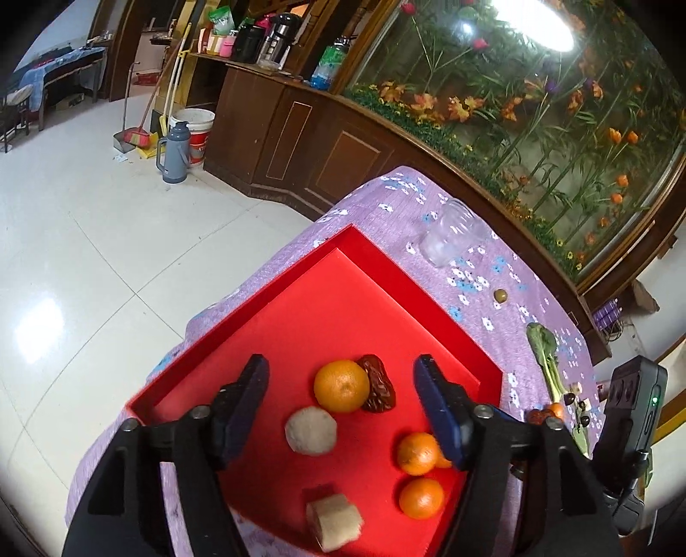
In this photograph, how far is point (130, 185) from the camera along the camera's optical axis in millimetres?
1090

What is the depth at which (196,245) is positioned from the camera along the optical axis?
3.584ft

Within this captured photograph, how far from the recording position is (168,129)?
121.0cm

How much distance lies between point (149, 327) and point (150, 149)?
1.37 metres

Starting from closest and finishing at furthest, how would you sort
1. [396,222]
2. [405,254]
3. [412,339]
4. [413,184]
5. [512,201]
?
1. [412,339]
2. [405,254]
3. [396,222]
4. [413,184]
5. [512,201]

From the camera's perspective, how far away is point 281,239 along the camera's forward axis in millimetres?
1351

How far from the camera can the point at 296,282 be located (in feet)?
0.71

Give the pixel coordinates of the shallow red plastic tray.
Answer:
(299, 274)

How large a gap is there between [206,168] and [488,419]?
1.82 meters

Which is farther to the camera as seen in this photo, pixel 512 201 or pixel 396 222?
pixel 512 201

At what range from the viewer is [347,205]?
1.211 ft

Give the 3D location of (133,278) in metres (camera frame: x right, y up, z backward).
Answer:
(-0.879, 0.044, -0.852)

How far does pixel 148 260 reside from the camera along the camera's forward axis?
93.1 cm

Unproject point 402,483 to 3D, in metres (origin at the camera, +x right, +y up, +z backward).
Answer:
(0.046, -0.149, -0.157)

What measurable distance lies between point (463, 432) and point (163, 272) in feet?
3.91

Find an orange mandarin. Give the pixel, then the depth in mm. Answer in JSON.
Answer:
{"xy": [341, 385], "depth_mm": 154}

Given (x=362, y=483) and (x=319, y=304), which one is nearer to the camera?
(x=362, y=483)

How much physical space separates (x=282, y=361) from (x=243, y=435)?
0.10 m

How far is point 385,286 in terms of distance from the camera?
26.5 centimetres
